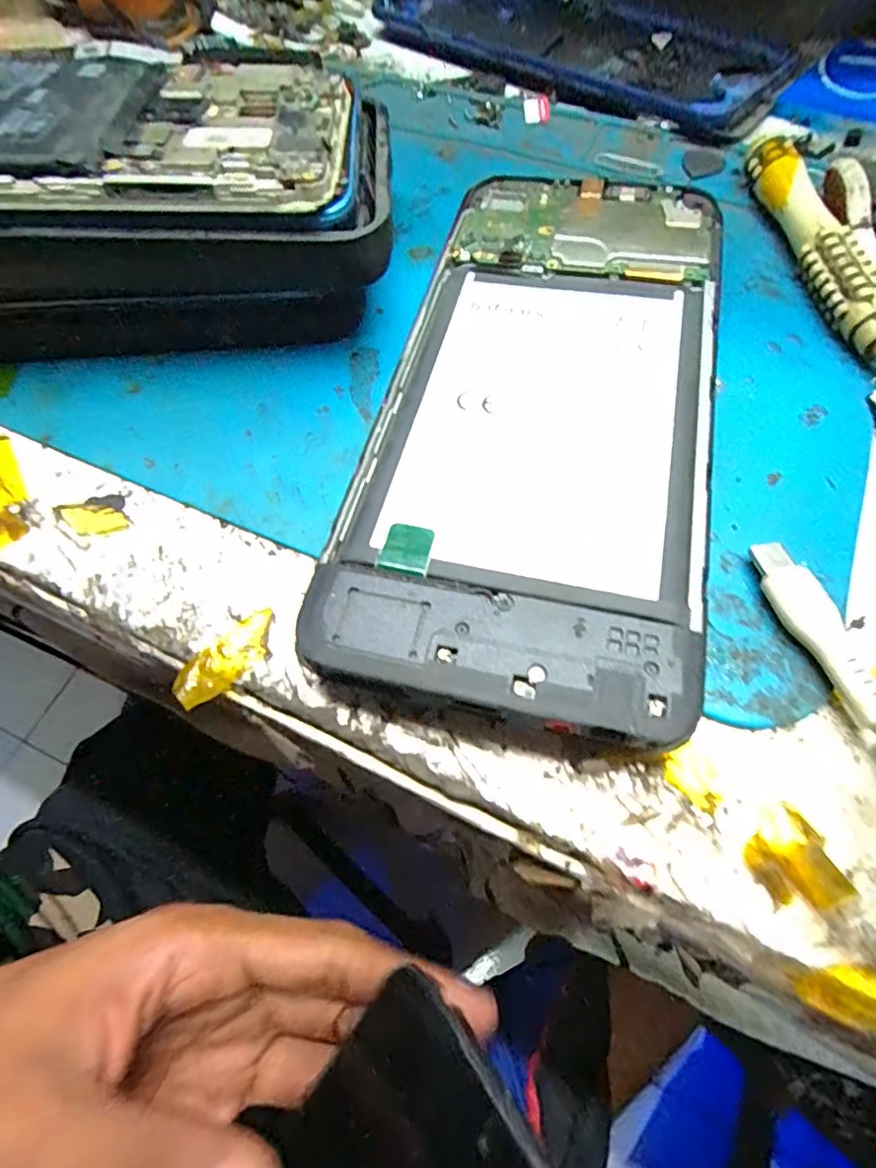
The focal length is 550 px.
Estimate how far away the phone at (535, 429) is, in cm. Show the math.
Edges: (506, 176), (506, 717)
Physical size across the line of sight ≈ 12.2 cm
Size in pixels = 717 − 176 = 541 px
Depth = focal length × physical size / size in pixels = 550 × 12.2 / 541 = 12.4 cm
